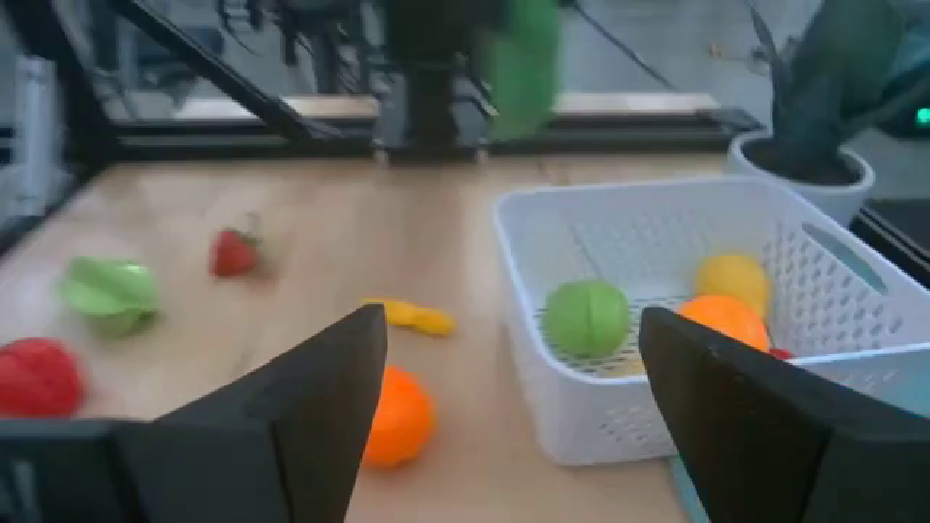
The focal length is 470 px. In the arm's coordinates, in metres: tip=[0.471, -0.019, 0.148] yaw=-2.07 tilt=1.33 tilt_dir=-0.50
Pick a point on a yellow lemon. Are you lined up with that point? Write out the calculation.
Yellow lemon: pixel (731, 273)
Where the gripper would land if lowered vertically: below the image
Offset right in the image ≈ 0.167 m
Offset up in the image ≈ 0.171 m
Image right, in the arm's axes = (cos(yaw), sin(yaw)) = (cos(-2.07), sin(-2.07)) = (-0.479, -0.878)
Image up, in the arm's axes = (-sin(yaw), cos(yaw)) = (0.878, -0.479)
Move = offset right × image right + offset up × image up = 0.167 × (-0.479, -0.878) + 0.171 × (0.878, -0.479) = (0.070, -0.229) m
Goal = tip + move = (0.471, -0.019) + (0.070, -0.229) = (0.541, -0.248) m
Length of the move = √(0.070² + (-0.229)²) = 0.239 m
Lined up (within 0.02 m)? 0.239 ≥ 0.02, so no
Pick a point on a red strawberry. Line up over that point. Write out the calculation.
Red strawberry: pixel (234, 256)
Where the gripper would land if lowered vertically: below the image
Offset right in the image ≈ -0.184 m
Offset up in the image ≈ 0.215 m
Image right, in the arm's axes = (cos(yaw), sin(yaw)) = (cos(-2.07), sin(-2.07)) = (-0.479, -0.878)
Image up, in the arm's axes = (-sin(yaw), cos(yaw)) = (0.878, -0.479)
Move = offset right × image right + offset up × image up = -0.184 × (-0.479, -0.878) + 0.215 × (0.878, -0.479) = (0.277, 0.059) m
Goal = tip + move = (0.471, -0.019) + (0.277, 0.059) = (0.748, 0.040) m
Length of the move = √(0.277² + 0.059²) = 0.283 m
Already lined up (within 0.02 m)? 0.283 ≥ 0.02, so no
